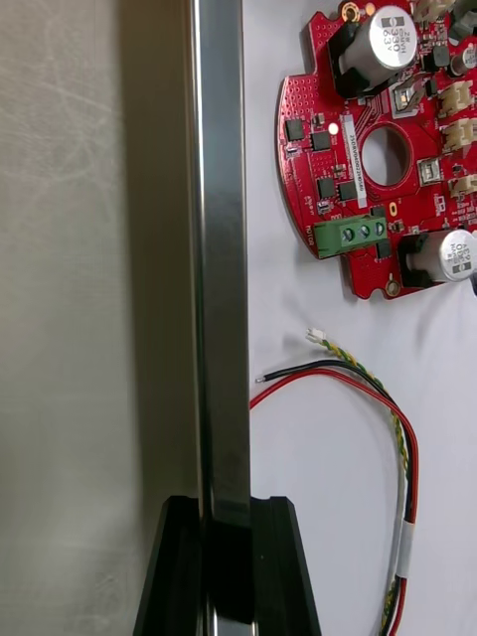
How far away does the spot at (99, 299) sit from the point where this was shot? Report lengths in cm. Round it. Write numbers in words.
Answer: ten centimetres
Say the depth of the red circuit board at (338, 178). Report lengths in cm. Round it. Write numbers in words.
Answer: thirteen centimetres
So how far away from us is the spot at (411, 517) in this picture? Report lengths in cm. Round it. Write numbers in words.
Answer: sixteen centimetres
